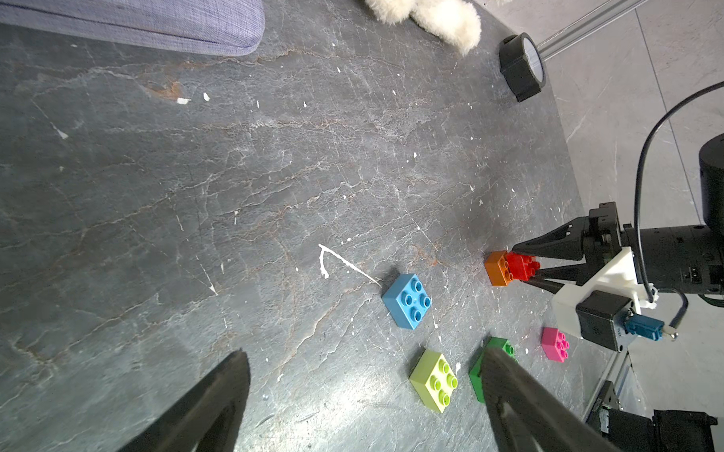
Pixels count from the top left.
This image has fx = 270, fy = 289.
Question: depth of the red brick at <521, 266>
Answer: Approx. 32.5 cm.

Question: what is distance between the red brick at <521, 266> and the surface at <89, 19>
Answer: Approx. 40.8 cm.

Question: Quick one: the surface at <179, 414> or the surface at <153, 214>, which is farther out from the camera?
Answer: The surface at <153, 214>.

